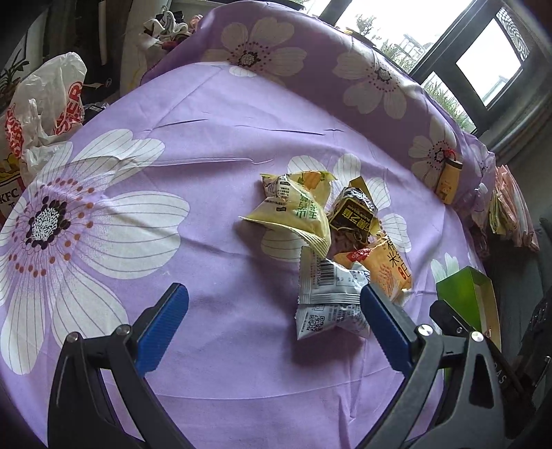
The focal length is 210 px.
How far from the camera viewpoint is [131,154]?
0.154 meters

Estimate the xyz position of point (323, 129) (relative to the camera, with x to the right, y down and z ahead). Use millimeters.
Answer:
(81, -167, 336)

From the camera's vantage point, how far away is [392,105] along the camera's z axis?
0.409 metres

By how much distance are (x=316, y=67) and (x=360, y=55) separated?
0.121m

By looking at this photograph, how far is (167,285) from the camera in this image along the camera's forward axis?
12.9 centimetres

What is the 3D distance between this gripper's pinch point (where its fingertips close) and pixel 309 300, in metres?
0.038

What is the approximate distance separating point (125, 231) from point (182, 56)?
39.6 cm

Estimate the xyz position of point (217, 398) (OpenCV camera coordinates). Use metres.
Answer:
(-0.040, 0.114, 0.102)

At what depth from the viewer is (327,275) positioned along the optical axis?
151 millimetres

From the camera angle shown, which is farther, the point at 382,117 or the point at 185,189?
the point at 382,117

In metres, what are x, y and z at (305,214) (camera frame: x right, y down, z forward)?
(0.022, -0.009, 0.164)

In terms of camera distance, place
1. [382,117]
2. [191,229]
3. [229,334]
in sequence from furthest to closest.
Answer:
[382,117] → [191,229] → [229,334]

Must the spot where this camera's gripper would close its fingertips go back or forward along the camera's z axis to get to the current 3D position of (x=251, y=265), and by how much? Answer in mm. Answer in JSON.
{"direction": "forward", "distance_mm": 37}

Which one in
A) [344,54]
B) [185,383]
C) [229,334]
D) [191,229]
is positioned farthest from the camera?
[344,54]

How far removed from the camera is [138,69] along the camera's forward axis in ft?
0.958

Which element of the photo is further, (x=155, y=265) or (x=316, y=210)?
(x=316, y=210)

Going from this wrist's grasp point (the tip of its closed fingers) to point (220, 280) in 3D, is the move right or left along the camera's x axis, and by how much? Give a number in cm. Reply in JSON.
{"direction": "left", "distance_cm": 4.1}

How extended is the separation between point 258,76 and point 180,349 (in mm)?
457

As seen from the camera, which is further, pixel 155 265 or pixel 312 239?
pixel 312 239

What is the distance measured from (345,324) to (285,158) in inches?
7.52

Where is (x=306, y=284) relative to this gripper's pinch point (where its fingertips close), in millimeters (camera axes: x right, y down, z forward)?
(23, 10, 25)

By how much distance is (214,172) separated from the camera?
0.190m

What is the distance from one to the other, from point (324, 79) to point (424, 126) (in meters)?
0.303

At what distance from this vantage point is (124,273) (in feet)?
0.384

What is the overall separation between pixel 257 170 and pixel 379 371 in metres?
0.247

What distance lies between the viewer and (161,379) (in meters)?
0.094

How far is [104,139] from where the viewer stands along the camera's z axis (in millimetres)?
147
